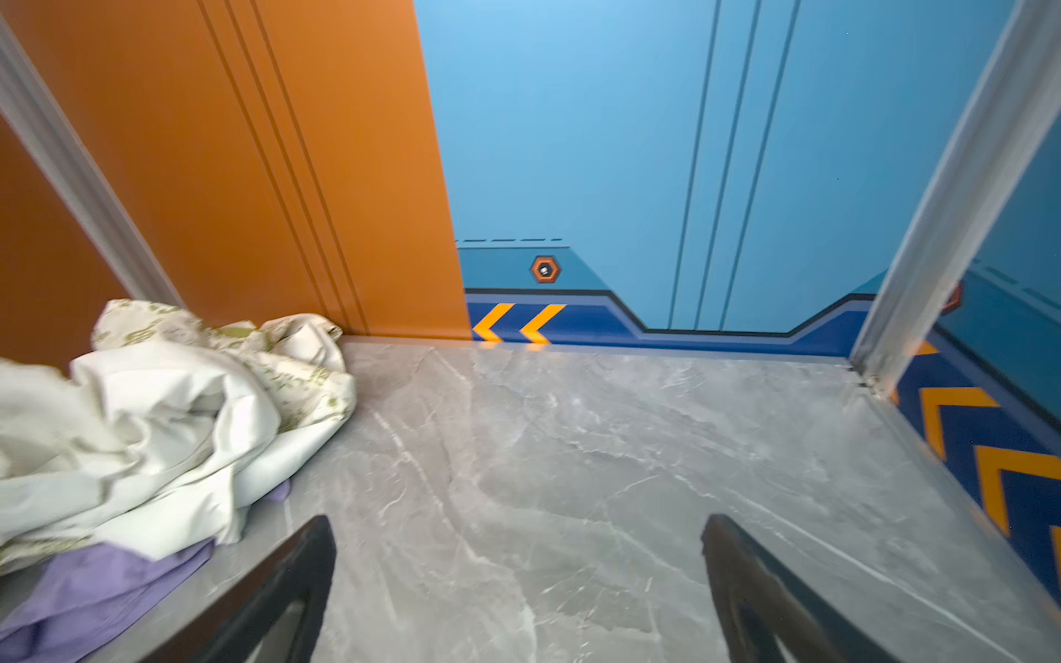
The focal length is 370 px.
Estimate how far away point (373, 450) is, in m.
0.454
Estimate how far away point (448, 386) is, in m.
0.535
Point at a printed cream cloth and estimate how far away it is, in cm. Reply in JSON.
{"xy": [141, 450], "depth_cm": 33.1}
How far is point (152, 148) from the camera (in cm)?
56.8
